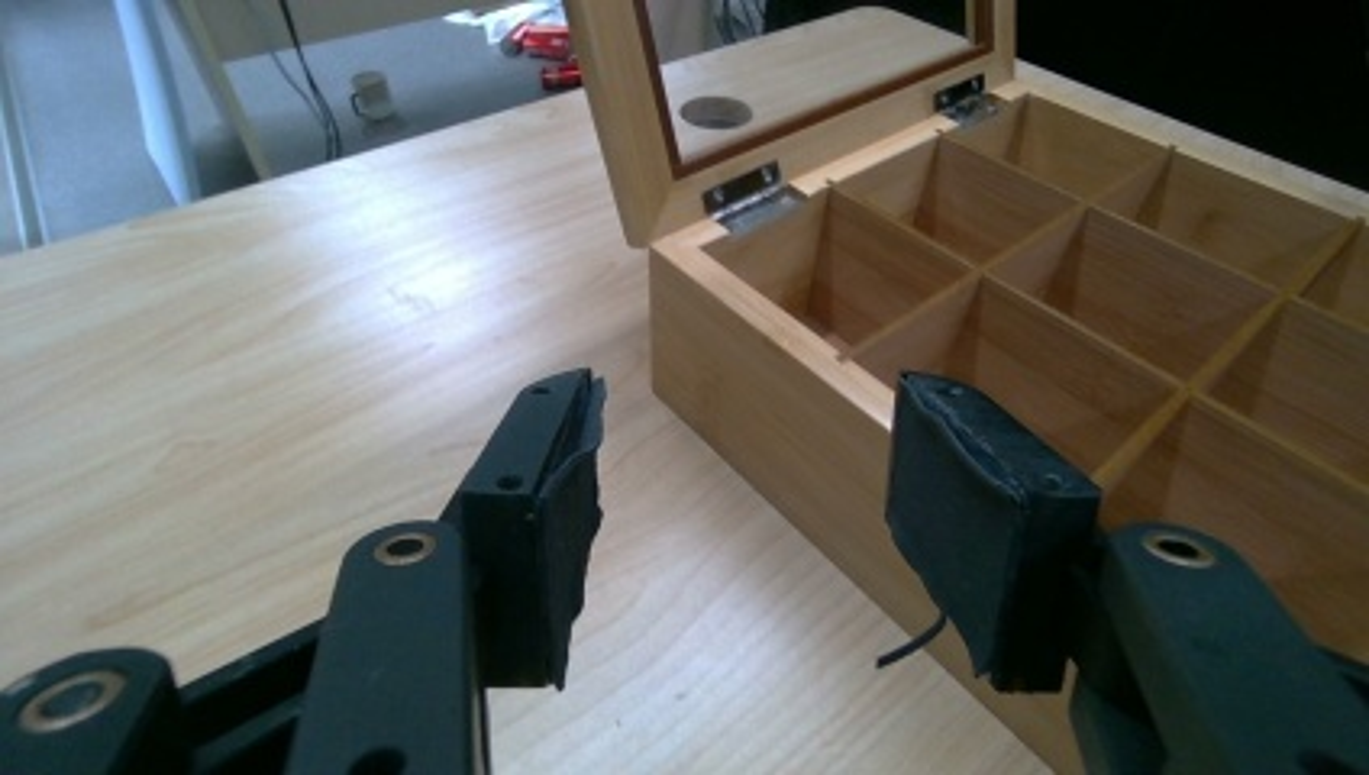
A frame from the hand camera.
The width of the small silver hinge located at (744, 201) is 0.02 m.
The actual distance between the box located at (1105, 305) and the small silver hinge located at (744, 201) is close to 0.15 m.
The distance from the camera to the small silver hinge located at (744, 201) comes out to 0.26 m.
